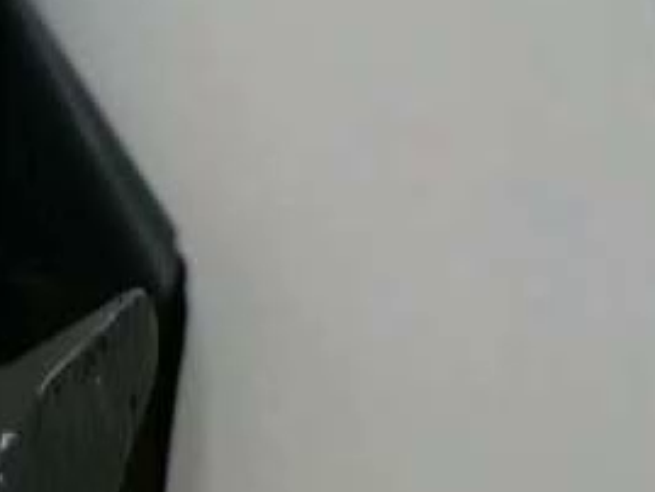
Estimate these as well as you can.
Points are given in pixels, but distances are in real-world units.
How long would a straight line from pixel (188, 20) to pixel (154, 13) be?
Answer: ~1.7 cm
How far does pixel (602, 84) lie from the point of view of this shot?
Answer: ~41.1 cm
what is distance of pixel (278, 105) to the camera
Answer: ~42.2 cm
